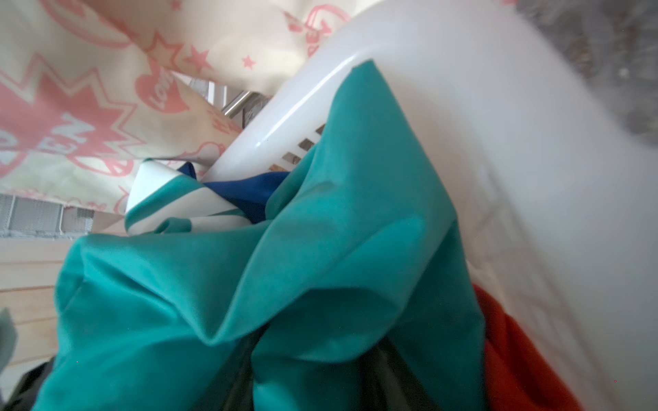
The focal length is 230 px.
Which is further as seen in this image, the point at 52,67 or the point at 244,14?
the point at 244,14

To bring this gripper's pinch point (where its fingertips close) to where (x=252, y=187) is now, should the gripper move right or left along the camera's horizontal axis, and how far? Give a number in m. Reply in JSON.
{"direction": "left", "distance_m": 0.036}

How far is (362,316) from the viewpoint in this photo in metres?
0.068

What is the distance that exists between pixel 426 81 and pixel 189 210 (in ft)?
0.379

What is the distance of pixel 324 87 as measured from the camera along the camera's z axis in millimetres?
89

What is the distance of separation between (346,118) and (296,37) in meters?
0.091

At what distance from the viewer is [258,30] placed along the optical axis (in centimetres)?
12.7

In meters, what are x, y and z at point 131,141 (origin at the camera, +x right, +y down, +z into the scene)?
(-0.087, -0.027, 0.108)

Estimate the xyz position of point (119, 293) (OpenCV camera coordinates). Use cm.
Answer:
(-7.6, 3.3, 8.9)

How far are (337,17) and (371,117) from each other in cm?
9.0

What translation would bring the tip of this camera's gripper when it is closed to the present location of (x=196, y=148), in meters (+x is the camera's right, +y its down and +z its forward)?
(-0.068, -0.079, 0.035)

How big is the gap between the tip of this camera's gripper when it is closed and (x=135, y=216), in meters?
0.110

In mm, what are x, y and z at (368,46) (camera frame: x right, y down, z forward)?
(17, -47, 74)

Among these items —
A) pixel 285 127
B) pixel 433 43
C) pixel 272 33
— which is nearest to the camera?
pixel 433 43

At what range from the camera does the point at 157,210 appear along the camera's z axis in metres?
0.120

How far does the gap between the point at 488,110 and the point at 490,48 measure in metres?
0.014

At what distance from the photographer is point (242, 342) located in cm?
7.3

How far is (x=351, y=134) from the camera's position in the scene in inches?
2.60

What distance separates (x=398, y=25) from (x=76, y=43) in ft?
0.350

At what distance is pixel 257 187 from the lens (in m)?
0.127

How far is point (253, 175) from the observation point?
13.1cm

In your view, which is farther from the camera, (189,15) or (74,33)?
(189,15)

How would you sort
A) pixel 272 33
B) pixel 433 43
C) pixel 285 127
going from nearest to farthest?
pixel 433 43 → pixel 285 127 → pixel 272 33

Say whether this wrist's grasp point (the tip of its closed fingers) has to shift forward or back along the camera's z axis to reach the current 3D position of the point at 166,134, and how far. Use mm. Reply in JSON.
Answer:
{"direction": "forward", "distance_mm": 21}

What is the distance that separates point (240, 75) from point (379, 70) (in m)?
0.100

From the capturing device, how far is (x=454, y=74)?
2.47 inches
